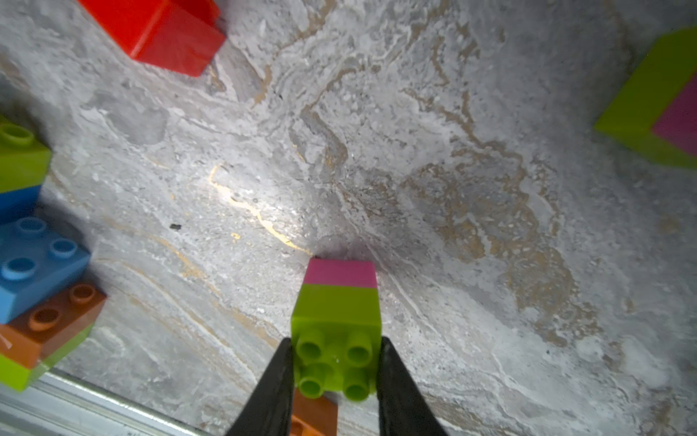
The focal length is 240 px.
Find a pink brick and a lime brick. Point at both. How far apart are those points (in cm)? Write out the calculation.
Pink brick: pixel (337, 273), depth ≈ 10.6 cm
Lime brick: pixel (335, 320), depth ≈ 8.3 cm
Gap in the image plane ≈ 0.9 cm
Depth gap = 10.6 - 8.3 = 2.3 cm
Total distance = √(gap in the image plane² + depth gap²) = √(0.9² + 2.3²) = 2.5 cm
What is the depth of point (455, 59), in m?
0.089
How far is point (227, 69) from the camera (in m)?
0.094
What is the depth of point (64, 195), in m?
0.116
